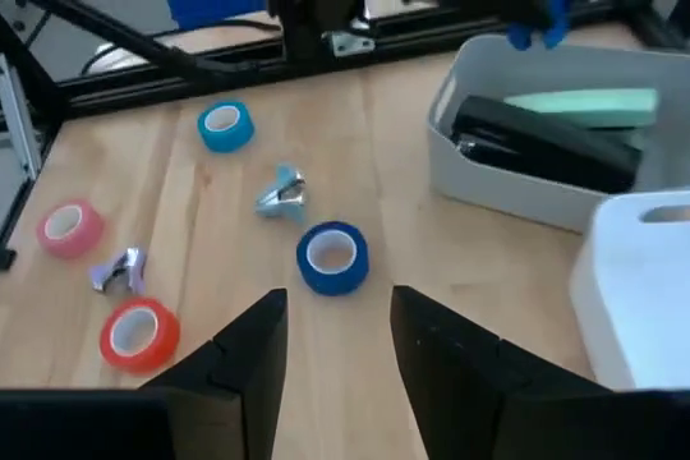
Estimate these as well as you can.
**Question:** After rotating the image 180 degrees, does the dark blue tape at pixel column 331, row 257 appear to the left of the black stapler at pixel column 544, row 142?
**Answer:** no

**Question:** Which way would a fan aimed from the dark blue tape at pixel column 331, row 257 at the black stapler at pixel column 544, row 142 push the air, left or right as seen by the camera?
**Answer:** right

